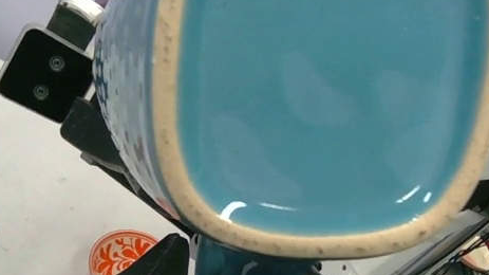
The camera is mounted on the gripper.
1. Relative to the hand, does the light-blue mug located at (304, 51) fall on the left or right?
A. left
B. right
B
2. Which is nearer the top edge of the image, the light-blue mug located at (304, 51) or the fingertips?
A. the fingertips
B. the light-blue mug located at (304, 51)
B
